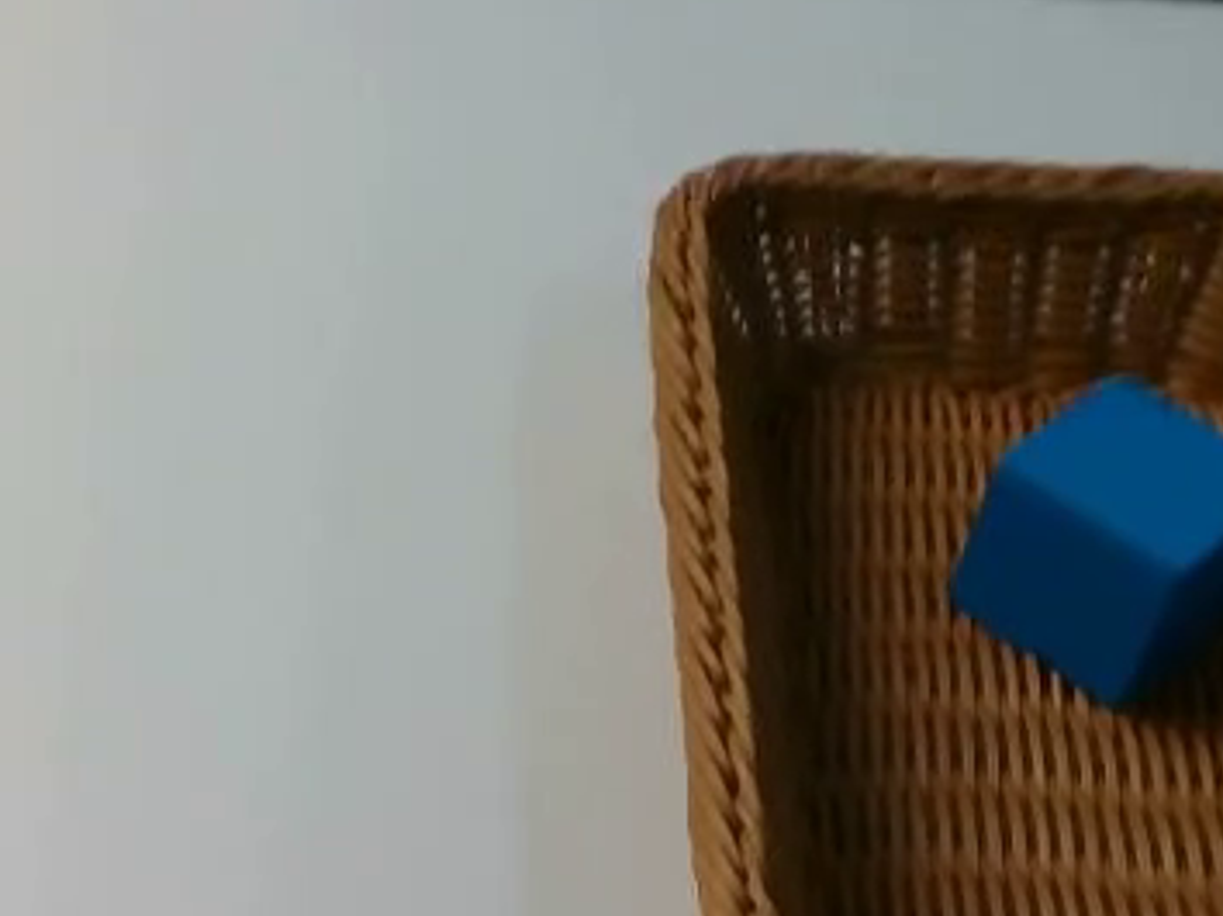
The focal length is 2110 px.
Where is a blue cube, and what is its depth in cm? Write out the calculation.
Location: (1121, 527)
Endpoints: (1041, 657), (1187, 414)
Span in pixels = sqrt((1187 - 1041)^2 + (657 - 414)^2) = 283 px
Actual span ≈ 6.8 cm
Depth = focal length * actual span / span in pixels = 2110 * 6.8 / 283 = 50.7 cm
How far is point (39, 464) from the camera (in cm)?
58.4
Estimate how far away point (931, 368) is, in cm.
60.8
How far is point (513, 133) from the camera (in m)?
0.70
